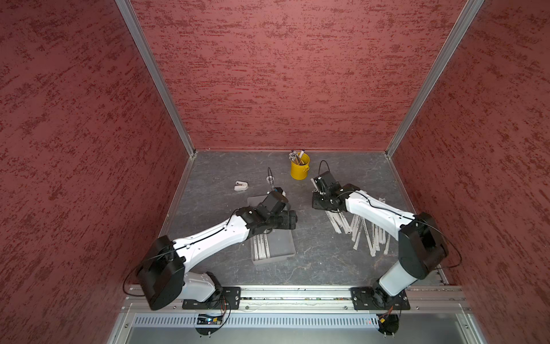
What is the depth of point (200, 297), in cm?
60.9
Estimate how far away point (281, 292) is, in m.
0.779
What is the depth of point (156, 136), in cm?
92.9
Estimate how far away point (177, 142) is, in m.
1.130
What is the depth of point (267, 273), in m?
0.812
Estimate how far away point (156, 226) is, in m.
0.931
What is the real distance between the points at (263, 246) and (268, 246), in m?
0.024
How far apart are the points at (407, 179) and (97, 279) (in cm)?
135.7
